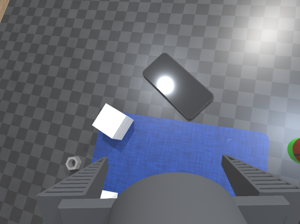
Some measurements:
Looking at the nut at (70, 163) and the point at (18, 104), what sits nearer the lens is the nut at (70, 163).
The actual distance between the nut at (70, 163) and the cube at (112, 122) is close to 0.142 m.
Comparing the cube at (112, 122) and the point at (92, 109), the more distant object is the point at (92, 109).
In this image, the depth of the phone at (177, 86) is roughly 0.356 m.
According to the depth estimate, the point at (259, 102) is 0.326 m from the camera.
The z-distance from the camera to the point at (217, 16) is 0.380 m.
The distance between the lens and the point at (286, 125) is 0.309 m.
